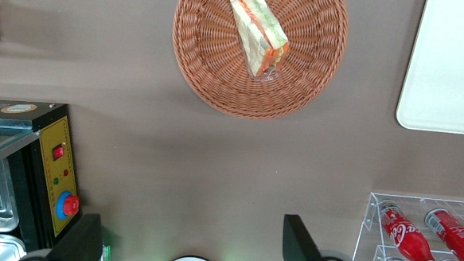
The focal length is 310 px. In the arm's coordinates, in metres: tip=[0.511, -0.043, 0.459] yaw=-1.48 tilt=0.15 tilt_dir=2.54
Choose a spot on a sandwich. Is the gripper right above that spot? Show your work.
Sandwich: at (264, 38)
Going straight down, the gripper lands at: (232, 83)
Offset right in the image ≈ 0.053 m
Offset up in the image ≈ 0.085 m
Image right, in the arm's axes = (cos(yaw), sin(yaw)) = (cos(-1.48), sin(-1.48)) = (0.091, -0.996)
Image up, in the arm's axes = (-sin(yaw), cos(yaw)) = (0.996, 0.091)
Move = offset right × image right + offset up × image up = 0.053 × (0.091, -0.996) + 0.085 × (0.996, 0.091) = (0.089, -0.045) m
Goal = tip + move = (0.511, -0.043) + (0.089, -0.045) = (0.600, -0.088) m
Distance to move = √(0.089² + (-0.045)²) = 0.100 m
Lined up (within 0.02 m)? 0.100 ≥ 0.02, so no
